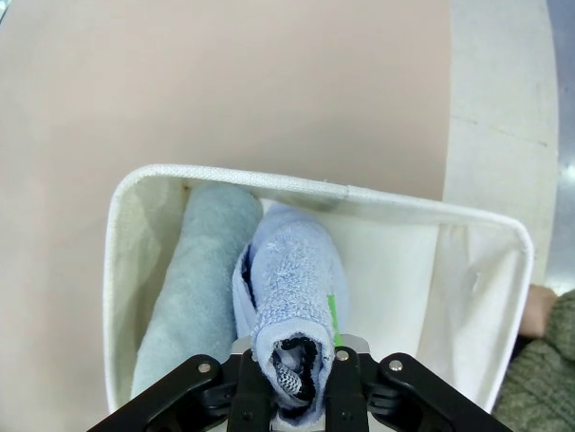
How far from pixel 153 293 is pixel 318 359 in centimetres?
18.8

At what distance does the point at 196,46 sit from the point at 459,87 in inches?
47.62

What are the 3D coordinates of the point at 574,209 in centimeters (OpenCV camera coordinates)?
(136.2, -4.3, 123.2)

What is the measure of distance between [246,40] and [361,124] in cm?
14.6

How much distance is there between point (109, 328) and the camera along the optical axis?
191 mm

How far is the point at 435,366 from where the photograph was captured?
285 mm

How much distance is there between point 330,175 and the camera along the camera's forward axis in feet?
1.07

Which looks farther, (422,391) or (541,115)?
(541,115)

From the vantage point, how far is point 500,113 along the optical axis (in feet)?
3.92

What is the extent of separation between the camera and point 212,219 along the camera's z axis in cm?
26.4

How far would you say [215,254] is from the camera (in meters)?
0.25

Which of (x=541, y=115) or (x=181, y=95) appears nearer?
(x=181, y=95)

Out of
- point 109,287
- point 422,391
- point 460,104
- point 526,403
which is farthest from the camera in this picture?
point 460,104

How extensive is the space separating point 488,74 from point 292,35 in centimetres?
126.9

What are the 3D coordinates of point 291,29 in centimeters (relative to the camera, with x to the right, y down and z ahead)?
(0.4, -19.2, 32.1)

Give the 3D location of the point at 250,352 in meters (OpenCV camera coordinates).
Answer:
(-0.012, 0.045, 0.107)

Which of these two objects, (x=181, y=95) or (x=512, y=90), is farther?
(x=512, y=90)

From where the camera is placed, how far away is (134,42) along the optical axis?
317 mm

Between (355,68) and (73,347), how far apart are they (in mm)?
437

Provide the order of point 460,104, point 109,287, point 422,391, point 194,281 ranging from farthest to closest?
point 460,104, point 194,281, point 109,287, point 422,391

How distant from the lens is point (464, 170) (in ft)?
3.95

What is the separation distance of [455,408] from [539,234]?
1563 millimetres

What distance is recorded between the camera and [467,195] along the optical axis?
120.9 centimetres
